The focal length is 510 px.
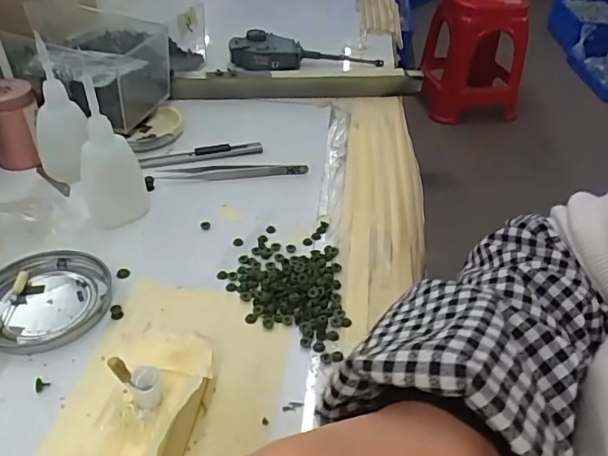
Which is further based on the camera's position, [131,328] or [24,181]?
[24,181]

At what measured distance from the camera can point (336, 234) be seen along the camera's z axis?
0.39 meters

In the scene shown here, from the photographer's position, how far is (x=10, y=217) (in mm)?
363

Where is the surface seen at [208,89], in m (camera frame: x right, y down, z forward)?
(-0.103, -0.150, 0.560)

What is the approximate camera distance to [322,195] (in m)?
0.43

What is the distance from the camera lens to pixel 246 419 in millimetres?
273

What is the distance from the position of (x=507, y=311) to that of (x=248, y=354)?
0.488ft

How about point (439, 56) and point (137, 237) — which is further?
point (439, 56)

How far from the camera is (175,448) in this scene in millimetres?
259

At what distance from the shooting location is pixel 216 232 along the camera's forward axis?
391 mm

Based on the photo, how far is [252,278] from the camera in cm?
34.9

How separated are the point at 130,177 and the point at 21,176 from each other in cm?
12.1

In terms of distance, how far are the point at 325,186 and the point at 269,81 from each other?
0.18 metres

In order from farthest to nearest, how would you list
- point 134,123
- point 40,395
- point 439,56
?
1. point 439,56
2. point 134,123
3. point 40,395

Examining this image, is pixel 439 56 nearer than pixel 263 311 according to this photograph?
No

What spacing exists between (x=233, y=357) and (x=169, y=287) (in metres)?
0.07

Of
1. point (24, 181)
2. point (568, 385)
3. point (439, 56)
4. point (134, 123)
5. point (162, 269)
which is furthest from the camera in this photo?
point (439, 56)

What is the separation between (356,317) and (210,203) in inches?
6.29

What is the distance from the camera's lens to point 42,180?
0.43 meters

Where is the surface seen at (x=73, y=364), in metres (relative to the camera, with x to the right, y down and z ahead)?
(-0.131, 0.078, 0.296)

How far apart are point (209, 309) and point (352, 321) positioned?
9.2 centimetres

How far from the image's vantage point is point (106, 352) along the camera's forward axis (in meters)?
0.30

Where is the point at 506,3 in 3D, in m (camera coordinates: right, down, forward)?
(0.824, -0.912, 2.069)
